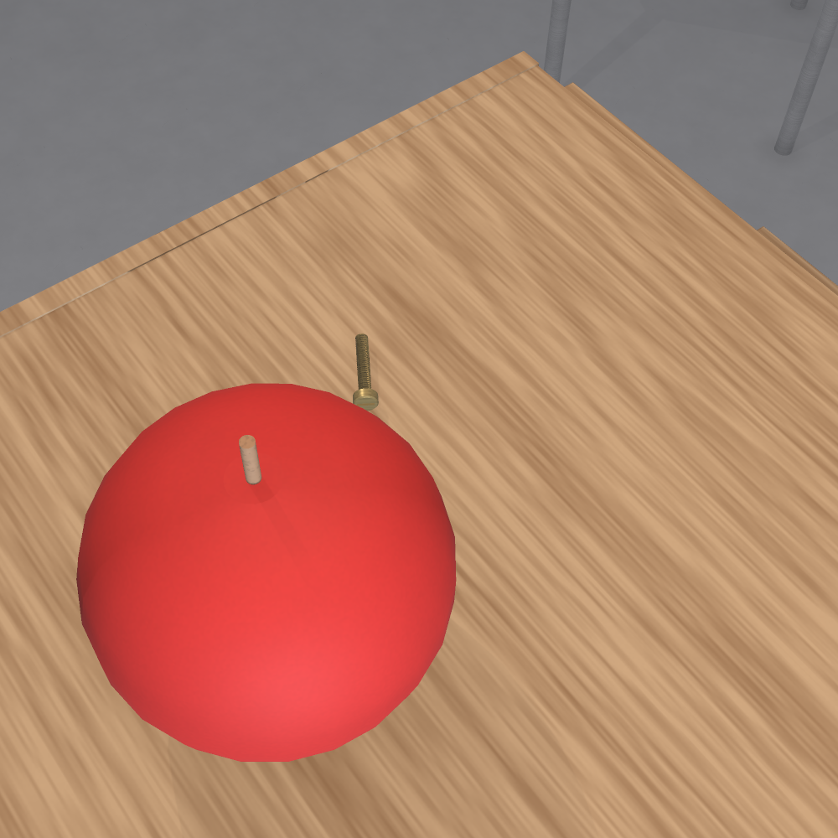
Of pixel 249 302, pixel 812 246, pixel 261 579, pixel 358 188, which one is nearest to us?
pixel 261 579

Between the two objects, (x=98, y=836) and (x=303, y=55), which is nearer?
(x=98, y=836)

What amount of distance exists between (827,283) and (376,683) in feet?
1.182

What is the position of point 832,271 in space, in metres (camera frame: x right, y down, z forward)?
(0.606, -0.215, 1.756)

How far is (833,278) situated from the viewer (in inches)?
68.83

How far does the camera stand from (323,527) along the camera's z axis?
18.4 cm

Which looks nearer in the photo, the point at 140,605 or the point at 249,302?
the point at 140,605

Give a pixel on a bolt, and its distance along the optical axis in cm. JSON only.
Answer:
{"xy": [364, 376], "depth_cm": 26.9}

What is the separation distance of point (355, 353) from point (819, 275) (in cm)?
28.4

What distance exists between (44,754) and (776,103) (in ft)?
6.395

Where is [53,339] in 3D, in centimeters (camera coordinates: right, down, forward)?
(-8.5, -1.8, 27.9)

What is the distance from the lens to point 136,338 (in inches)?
11.00

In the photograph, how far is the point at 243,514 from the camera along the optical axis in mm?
184

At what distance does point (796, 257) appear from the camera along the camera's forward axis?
0.498 meters

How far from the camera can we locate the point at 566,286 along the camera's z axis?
0.291m

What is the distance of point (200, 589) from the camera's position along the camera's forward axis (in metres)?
0.181

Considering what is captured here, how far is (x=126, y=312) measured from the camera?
284 mm
